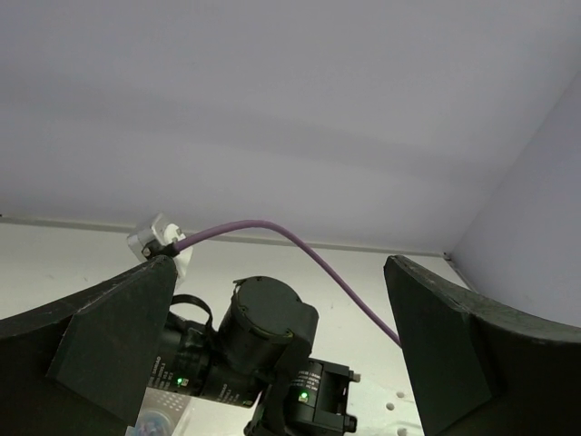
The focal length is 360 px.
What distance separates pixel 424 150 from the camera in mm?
830

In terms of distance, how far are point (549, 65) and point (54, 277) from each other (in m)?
1.08

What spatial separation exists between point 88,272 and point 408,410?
556 mm

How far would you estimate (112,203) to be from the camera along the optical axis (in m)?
0.71

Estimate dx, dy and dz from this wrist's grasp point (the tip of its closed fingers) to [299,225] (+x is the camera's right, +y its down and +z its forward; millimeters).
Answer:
(21, -10, 720)

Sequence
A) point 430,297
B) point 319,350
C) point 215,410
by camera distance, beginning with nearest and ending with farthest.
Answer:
point 430,297 → point 215,410 → point 319,350

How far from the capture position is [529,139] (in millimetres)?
893

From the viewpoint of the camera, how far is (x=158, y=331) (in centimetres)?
13.3

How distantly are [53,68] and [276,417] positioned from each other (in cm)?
60.2

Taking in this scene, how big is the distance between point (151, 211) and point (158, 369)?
1.750ft

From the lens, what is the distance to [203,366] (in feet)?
0.91

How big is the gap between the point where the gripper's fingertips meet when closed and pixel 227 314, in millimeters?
134

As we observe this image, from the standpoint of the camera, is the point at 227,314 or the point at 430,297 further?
the point at 227,314

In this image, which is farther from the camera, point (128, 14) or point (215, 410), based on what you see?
point (128, 14)

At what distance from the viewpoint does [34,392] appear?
71 mm

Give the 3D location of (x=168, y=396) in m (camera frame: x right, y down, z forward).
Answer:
(-0.147, 0.204, 0.414)

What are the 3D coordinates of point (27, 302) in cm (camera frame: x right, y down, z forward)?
(-40.4, 12.0, 53.5)

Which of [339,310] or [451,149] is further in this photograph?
[451,149]

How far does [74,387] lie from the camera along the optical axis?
0.272 ft

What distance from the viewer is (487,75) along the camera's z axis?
0.76 meters

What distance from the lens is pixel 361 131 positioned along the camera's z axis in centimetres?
76.0

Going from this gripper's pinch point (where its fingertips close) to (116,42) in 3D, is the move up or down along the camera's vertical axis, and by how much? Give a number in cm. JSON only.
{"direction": "up", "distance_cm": 30.0}

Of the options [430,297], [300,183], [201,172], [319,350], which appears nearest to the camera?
[430,297]

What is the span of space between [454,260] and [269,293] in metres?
0.96

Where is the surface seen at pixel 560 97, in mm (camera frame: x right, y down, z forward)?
(638, -299, 838)

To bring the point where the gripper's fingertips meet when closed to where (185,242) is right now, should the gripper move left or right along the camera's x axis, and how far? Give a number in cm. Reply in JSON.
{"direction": "left", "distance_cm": 7.5}

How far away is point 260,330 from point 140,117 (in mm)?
530
